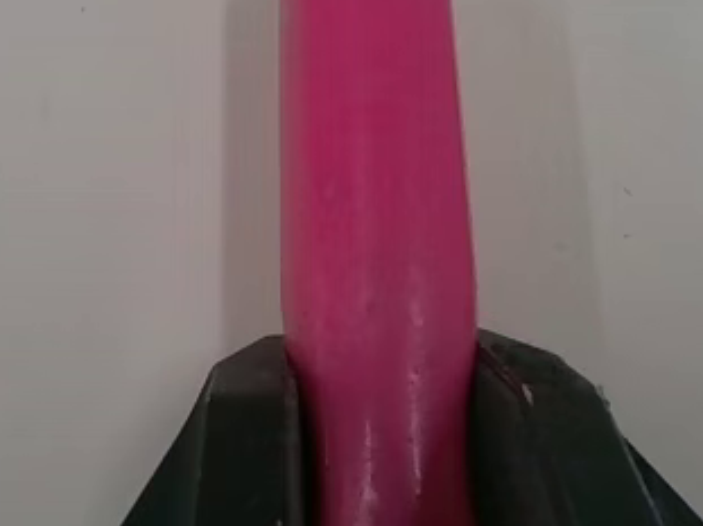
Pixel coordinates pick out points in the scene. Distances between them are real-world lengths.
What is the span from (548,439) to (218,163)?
2.31 inches

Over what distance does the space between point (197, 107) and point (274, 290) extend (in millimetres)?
27

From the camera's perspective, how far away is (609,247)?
0.372 feet

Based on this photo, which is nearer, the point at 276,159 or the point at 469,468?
the point at 469,468

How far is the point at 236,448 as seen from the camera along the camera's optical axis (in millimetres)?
71

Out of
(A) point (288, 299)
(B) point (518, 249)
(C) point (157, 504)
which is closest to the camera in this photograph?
(C) point (157, 504)

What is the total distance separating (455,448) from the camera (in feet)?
0.27

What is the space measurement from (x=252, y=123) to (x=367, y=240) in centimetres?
3.4

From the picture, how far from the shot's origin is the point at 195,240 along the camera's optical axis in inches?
4.25

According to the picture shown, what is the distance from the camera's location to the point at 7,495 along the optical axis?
9.5 cm

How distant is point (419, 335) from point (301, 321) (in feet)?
0.04

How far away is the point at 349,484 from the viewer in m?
0.08

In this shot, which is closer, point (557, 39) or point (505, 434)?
point (505, 434)

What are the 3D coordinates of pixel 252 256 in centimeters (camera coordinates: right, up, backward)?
(-1.2, 0.1, -10.8)

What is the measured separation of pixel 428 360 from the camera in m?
0.08

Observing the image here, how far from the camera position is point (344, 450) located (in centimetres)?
8.1

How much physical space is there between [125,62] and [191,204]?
0.075 ft

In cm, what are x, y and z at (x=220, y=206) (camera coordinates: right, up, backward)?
(-1.6, 0.7, -11.0)

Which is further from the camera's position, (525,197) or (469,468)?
(525,197)

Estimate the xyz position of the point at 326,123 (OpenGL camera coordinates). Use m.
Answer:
(-0.003, 0.015, -0.095)

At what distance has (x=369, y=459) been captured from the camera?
0.262ft

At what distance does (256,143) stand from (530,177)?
3.5cm

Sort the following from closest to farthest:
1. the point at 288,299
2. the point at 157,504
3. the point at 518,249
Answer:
the point at 157,504
the point at 288,299
the point at 518,249
